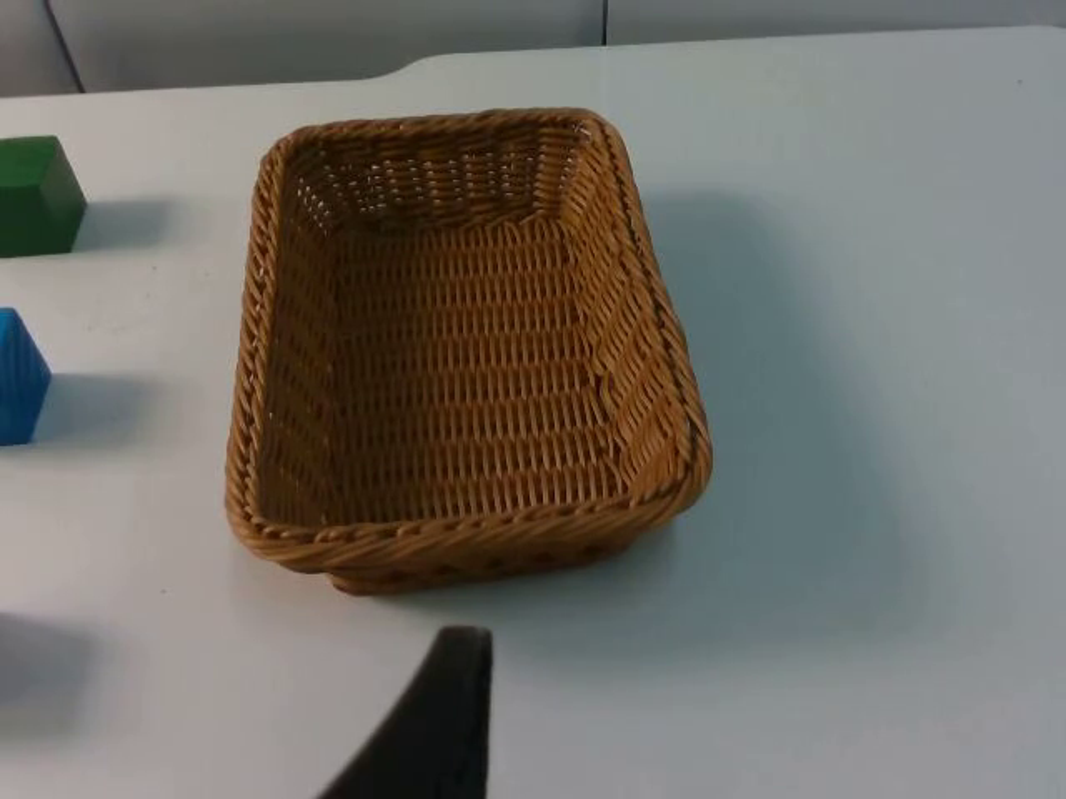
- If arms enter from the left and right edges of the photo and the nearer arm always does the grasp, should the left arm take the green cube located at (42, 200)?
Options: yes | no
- yes
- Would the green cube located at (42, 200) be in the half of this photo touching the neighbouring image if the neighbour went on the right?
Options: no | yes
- no
